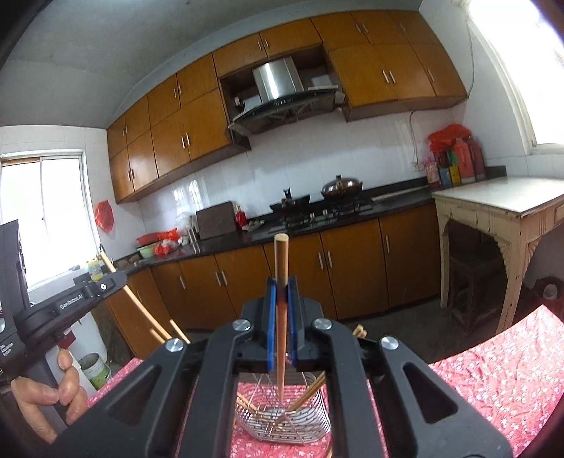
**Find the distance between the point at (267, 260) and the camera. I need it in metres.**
Measured from the camera, the point at (267, 260) is 1.43 meters away.

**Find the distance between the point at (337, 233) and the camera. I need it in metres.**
Measured from the camera, the point at (337, 233) is 1.30 meters away.

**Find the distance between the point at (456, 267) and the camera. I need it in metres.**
Measured from the camera, the point at (456, 267) is 0.90 meters away.

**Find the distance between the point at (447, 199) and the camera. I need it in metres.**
Measured from the camera, the point at (447, 199) is 0.90 meters away.

